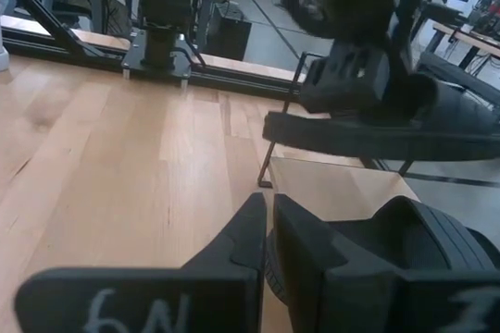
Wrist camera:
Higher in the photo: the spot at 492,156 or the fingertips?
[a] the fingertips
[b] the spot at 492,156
b
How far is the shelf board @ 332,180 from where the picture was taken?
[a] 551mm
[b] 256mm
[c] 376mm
c
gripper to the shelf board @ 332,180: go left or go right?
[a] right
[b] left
a
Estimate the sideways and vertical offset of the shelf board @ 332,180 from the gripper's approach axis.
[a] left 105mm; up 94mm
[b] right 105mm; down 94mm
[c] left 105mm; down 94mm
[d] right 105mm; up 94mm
b
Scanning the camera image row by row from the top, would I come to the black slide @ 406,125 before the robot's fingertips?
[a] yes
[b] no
a
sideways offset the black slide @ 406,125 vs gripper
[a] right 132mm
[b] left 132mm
a
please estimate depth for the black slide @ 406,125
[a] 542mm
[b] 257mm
b
